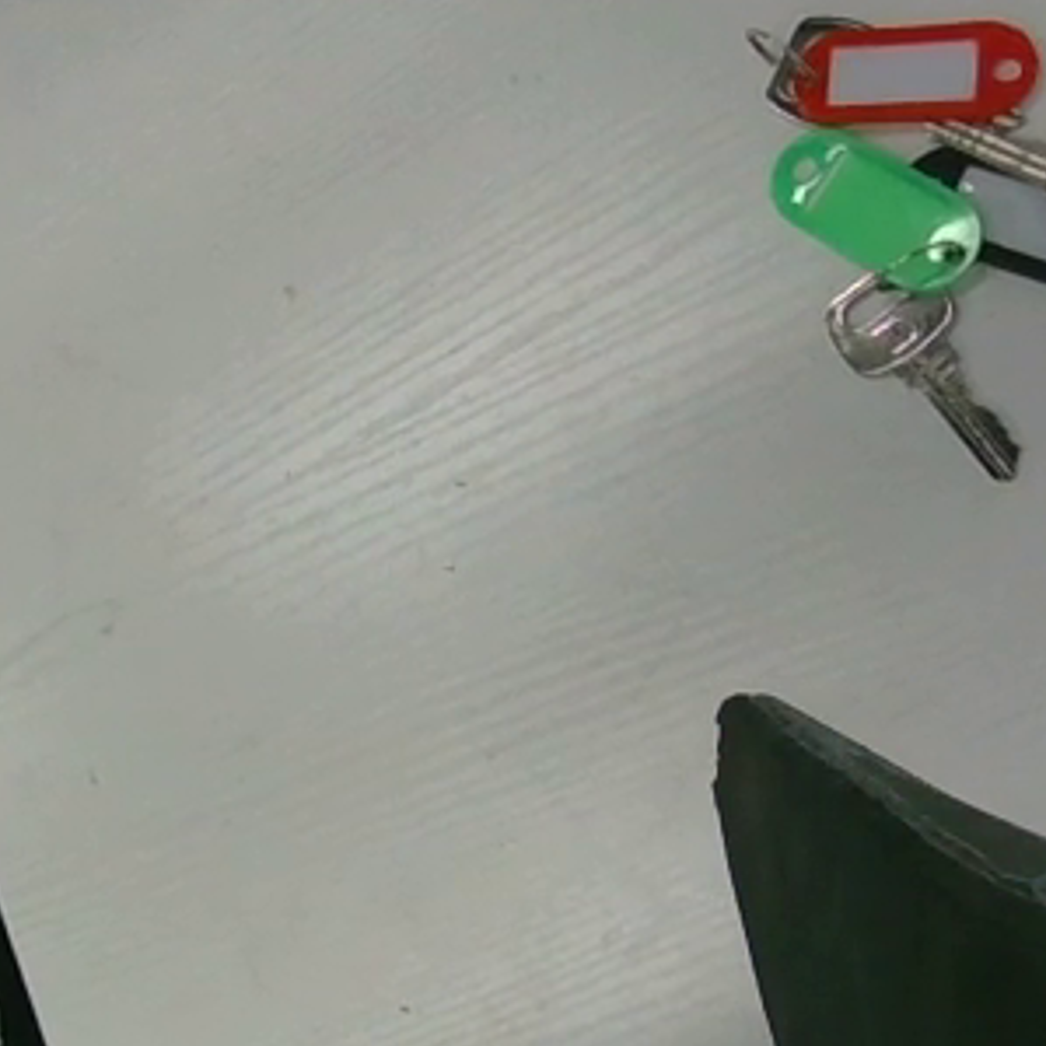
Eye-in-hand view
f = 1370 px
> Which direction of camera yaw, left or right, would bring the red-tagged key seen at [953, 71] closer to the middle of the image?
Right
> In a list sorted by increasing x-coordinate, would an object exactly at the image centre come after or before the red-tagged key seen at [953, 71]?
Before
